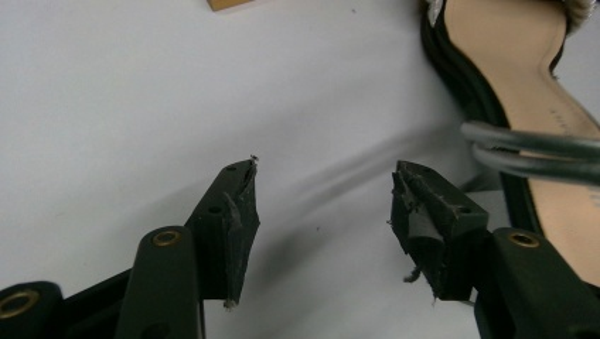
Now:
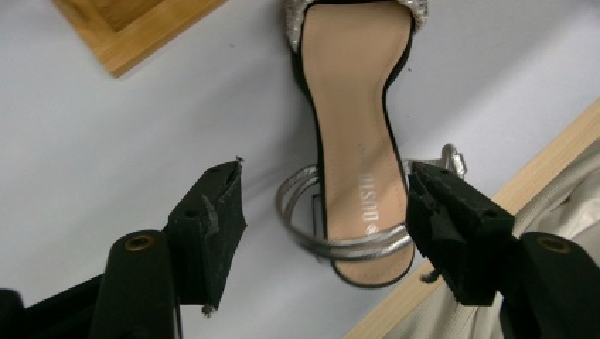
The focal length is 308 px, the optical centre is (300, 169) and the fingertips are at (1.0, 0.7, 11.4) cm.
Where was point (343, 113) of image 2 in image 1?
[512, 81]
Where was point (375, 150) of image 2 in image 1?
[576, 123]
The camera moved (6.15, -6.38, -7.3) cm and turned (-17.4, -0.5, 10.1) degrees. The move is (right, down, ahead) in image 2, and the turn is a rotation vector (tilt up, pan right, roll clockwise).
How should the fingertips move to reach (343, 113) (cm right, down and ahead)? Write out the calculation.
In image 1: (512, 81)
Lens distortion: small
Corrected for the turn = (512, 81) rotated by (17.4, 0.5, -10.1) degrees = (522, -80)
Disparity in y = -80 - 113 = -193 px
Pixels from centre = -80 - 169 = -249 px
Depth = (focal length * move down - pixels from centre * move ahead) / disparity = (308 * (-6.38) - (-249) * (-7.3)) / (-193) = (-1965.04 - 1817.7) / (-193) = -3782.74 / (-193) = 19.6 cm
Right of the camera = (x - centre x) * depth / focal length = (343 - 300) * 19.6 / 308 = 2.7 cm
Down from the camera = (y - centre y) * depth / focal length = (113 - 169) * 19.6 / 308 = -3.6 cm
Offset = (right, down, depth) - fingertips = (2.7, -3.6, 19.6) - (1.0, 0.7, 11.4) = (1.7, -4.3, 8.2) cm
If I closed now, would that point be between the fingertips? no
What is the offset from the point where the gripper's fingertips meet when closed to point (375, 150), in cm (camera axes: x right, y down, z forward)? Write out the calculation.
In image 1: (576, 123)
Lens distortion: small
Corrected for the turn = (576, 123) rotated by (17.4, 0.5, -10.1) degrees = (594, -39)
Disparity in x = 594 - 375 = 219 px
Pixels from centre = 594 - 300 = 294 px
Depth = (focal length * move right - pixels from centre * move ahead) / disparity = (308 * 6.15 - 294 * (-7.3)) / 219 = (1894.2 - (-2146.2)) / 219 = 4040.4 / 219 = 18.4 cm
Right of the camera = (x - centre x) * depth / focal length = (375 - 300) * 18.4 / 308 = 4.5 cm
Down from the camera = (y - centre y) * depth / focal length = (150 - 169) * 18.4 / 308 = -1.1 cm
Offset = (right, down, depth) - fingertips = (4.5, -1.1, 18.4) - (1.0, 0.7, 11.4) = (3.5, -1.8, 7.0) cm
If I closed now, would that point be between the fingertips? no
